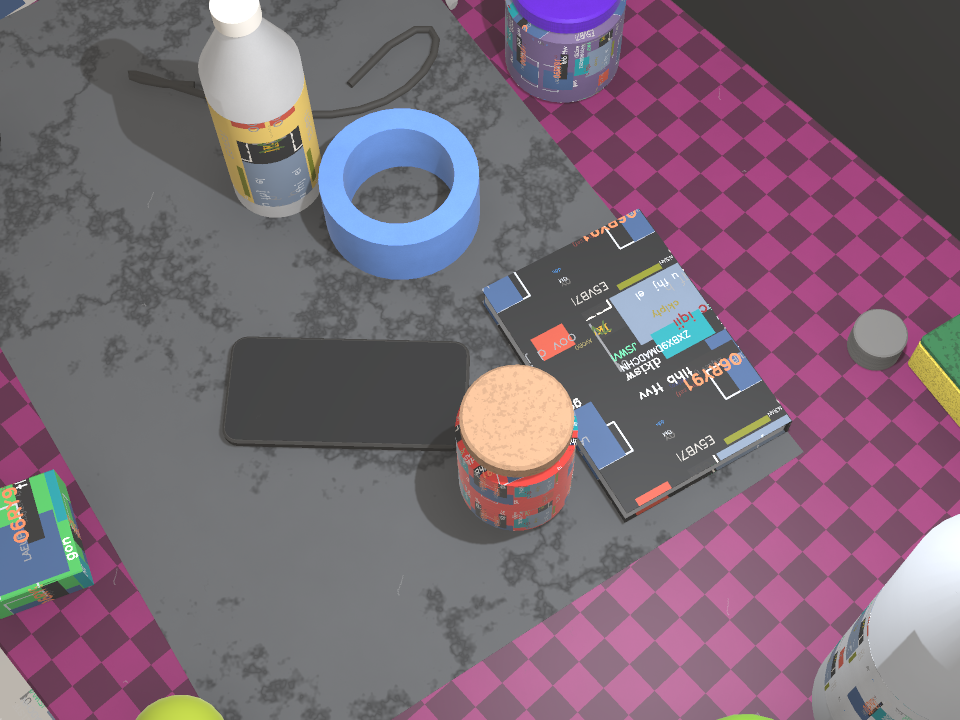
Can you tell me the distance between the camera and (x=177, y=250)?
1.04 m

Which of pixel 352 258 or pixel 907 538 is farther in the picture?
pixel 352 258

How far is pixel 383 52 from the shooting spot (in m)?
1.11

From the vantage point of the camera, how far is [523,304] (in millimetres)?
1000

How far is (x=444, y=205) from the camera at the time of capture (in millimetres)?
1000

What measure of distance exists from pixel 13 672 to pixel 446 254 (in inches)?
38.79

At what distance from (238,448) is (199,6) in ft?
1.20

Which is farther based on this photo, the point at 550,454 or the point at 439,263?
the point at 439,263

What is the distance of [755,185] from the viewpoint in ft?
3.48

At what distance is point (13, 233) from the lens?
1051 millimetres

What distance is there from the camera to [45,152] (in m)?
1.08

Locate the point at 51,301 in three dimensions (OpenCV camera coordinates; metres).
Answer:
(-0.296, -0.040, 1.028)

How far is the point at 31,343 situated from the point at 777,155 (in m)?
0.54

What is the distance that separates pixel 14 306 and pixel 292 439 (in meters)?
0.22

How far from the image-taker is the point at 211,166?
1072 mm

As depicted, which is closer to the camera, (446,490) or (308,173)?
(446,490)

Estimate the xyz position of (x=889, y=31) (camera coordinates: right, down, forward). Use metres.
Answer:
(0.348, -0.279, 1.263)

